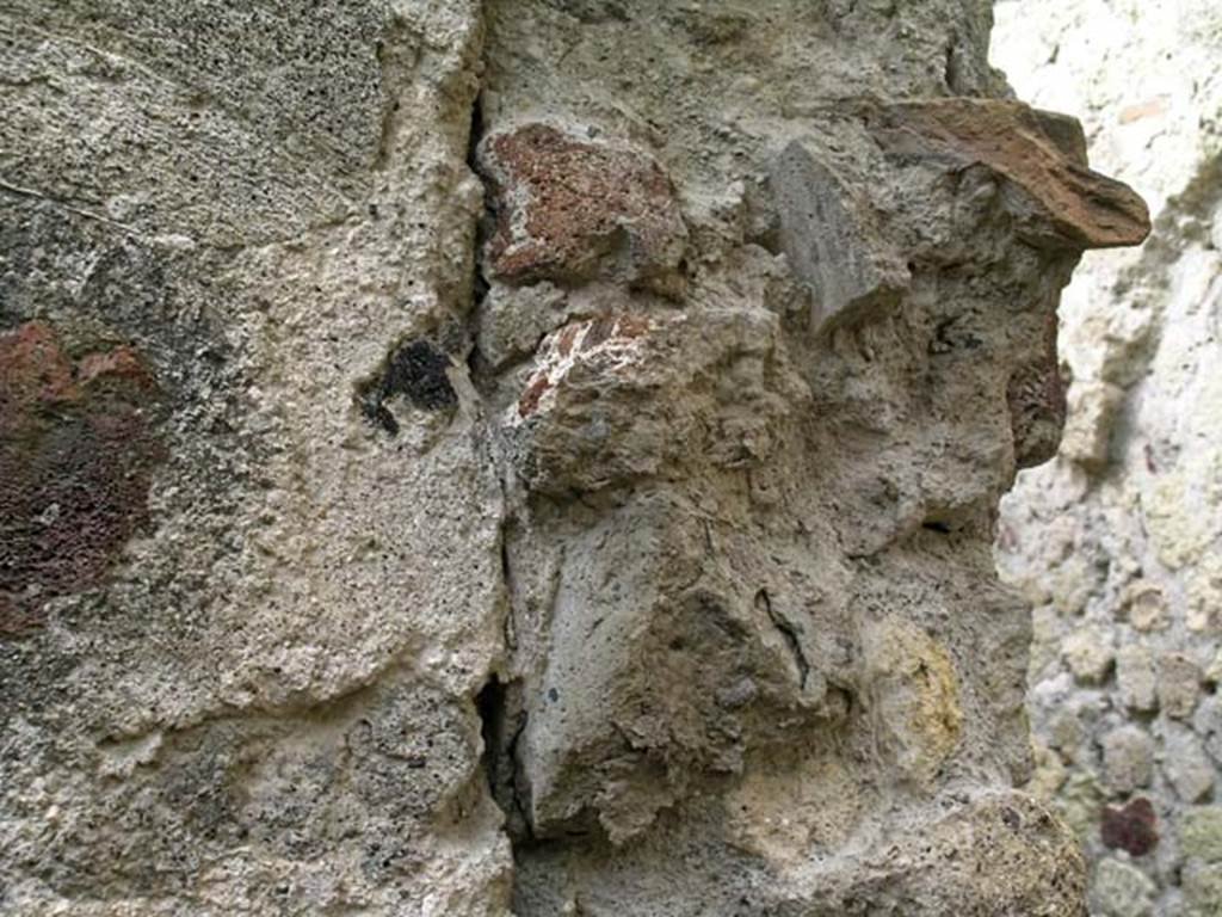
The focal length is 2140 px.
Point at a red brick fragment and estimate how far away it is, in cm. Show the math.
Position in the image: (578, 211)
Edge pixels: (480, 170), (683, 248)
Size in pixels = √((683 − 480)² + (248 − 170)²) = 217 px
Real size ≈ 8.6 cm
Depth = focal length × real size / size in pixels = 2140 × 8.6 / 217 = 84.8 cm
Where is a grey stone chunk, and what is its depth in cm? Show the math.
Position in the image: (831, 237)
Edge pixels: (782, 151), (870, 302)
Size in pixels = √((870 − 782)² + (302 − 151)²) = 175 px
Real size ≈ 7.3 cm
Depth = focal length × real size / size in pixels = 2140 × 7.3 / 175 = 89.3 cm
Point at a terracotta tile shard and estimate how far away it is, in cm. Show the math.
Position in the image: (1026, 167)
Edge pixels: (889, 106), (1147, 234)
Size in pixels = √((1147 − 889)² + (234 − 106)²) = 288 px
Real size ≈ 12.3 cm
Depth = focal length × real size / size in pixels = 2140 × 12.3 / 288 = 91.4 cm
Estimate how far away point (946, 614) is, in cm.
90.7
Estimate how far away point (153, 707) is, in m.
0.750
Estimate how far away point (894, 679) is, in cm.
87.2
